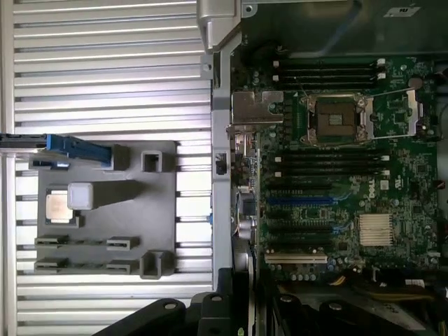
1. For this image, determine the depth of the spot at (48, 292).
430 mm
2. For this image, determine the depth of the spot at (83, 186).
280 mm
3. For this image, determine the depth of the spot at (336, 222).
394 mm
